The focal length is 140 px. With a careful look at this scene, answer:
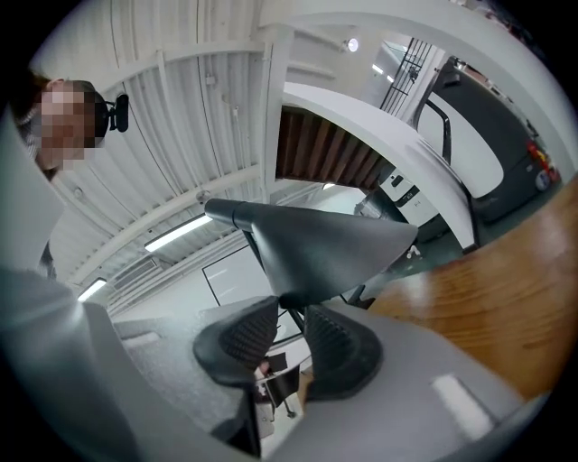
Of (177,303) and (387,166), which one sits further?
(177,303)

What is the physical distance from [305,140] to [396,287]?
7.335ft

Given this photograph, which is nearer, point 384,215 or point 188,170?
point 188,170

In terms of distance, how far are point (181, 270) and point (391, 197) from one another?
12.988ft

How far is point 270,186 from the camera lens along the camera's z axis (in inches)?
97.65

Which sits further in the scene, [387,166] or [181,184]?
[181,184]

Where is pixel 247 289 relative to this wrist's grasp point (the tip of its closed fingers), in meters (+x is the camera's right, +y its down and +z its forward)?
(-0.456, 0.591, 1.286)

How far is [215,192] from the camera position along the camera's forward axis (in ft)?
6.312

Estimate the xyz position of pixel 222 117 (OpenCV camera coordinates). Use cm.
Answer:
(-81.5, -136.5, 126.5)

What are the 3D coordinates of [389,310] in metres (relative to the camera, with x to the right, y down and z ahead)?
(0.360, 0.291, 0.386)

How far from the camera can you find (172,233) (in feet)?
5.499

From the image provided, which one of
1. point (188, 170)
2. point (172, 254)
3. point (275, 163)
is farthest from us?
point (172, 254)

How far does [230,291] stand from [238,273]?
220 millimetres

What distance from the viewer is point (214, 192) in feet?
6.278

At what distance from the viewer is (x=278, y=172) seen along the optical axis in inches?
98.59

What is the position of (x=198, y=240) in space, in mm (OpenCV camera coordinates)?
(-2091, 225, 2757)

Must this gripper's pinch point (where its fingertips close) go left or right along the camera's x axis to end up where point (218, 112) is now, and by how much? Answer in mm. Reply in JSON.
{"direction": "left", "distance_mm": 831}

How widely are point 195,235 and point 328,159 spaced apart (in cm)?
311.4

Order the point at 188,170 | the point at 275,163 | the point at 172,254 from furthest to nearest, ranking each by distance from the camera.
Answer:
the point at 172,254
the point at 275,163
the point at 188,170

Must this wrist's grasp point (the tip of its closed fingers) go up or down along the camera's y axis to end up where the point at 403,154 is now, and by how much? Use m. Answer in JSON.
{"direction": "up", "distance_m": 0.584}

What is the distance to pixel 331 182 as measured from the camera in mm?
2693

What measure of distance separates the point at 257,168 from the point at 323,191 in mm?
2775

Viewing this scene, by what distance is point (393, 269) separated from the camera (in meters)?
1.629

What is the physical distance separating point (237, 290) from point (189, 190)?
162.7 centimetres

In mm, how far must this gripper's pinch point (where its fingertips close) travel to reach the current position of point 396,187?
1908

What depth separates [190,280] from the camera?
2.625m

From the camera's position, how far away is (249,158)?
2022 millimetres
